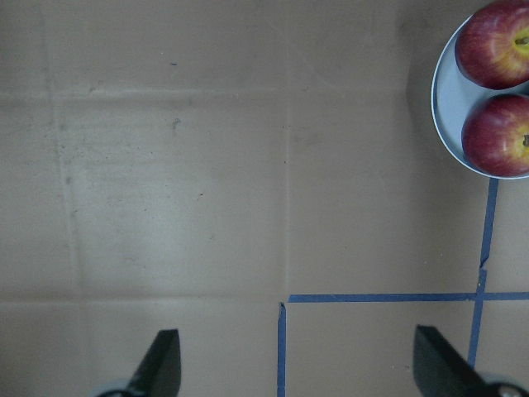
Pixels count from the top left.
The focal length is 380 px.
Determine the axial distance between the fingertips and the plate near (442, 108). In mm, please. Around 261 millimetres forward.
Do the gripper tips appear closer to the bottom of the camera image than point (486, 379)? No.
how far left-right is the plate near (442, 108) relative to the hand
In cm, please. Roughly 17.3 centimetres to the right.
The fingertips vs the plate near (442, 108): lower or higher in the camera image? The fingertips are lower in the camera image.
